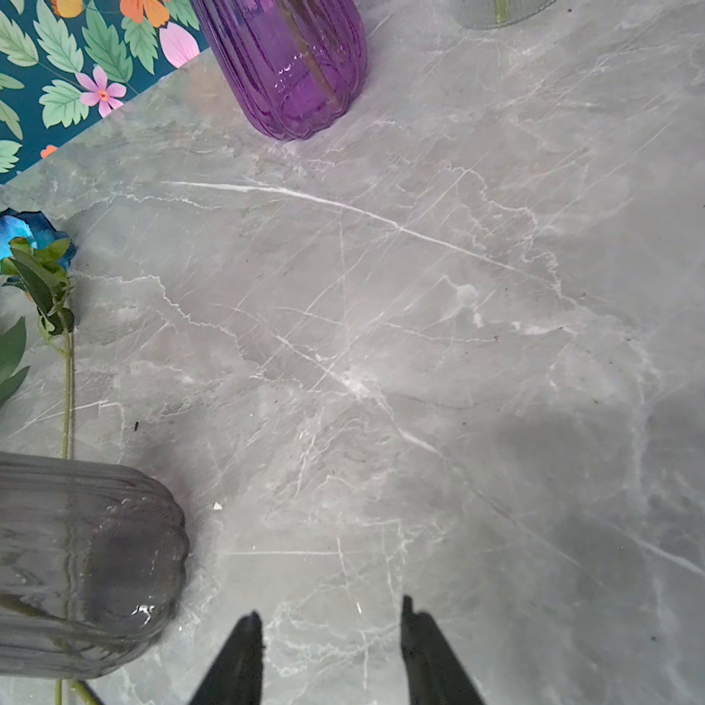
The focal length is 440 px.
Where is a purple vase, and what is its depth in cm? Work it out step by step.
Location: (290, 47)
Edge pixels: (222, 69), (365, 69)
Span in the image = 365 - 222 = 143 px
True span ≈ 10.4 cm
Distance from the camera = focal length · true span / span in the image = 440 · 10.4 / 143 = 32.0 cm
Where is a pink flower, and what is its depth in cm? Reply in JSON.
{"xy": [101, 94], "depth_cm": 56.3}
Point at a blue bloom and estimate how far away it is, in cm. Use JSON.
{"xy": [13, 223], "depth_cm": 40.1}
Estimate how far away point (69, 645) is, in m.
0.205
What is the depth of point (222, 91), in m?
0.435
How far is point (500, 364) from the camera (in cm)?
21.3
